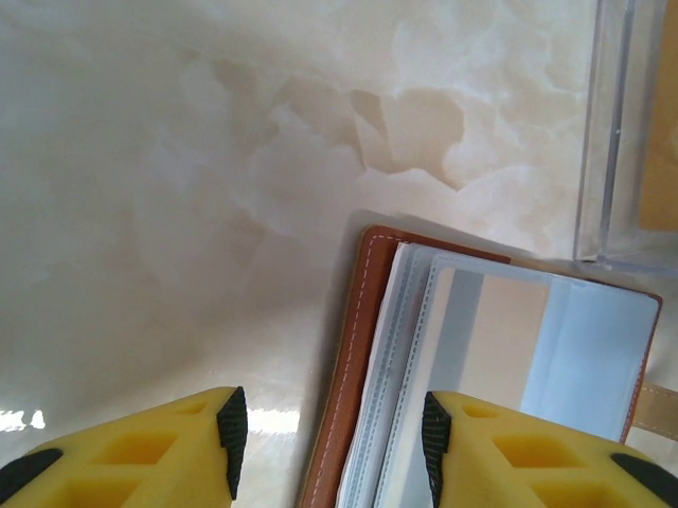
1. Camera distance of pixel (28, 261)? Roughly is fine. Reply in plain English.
About 9 cm from the camera.
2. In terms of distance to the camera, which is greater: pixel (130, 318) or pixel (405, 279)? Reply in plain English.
Pixel (405, 279), I'd say.
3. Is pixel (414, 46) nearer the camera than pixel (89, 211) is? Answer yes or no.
no
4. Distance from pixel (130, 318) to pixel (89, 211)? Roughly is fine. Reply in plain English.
roughly 3 cm
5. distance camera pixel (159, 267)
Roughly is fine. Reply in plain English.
I'd say 10 cm.
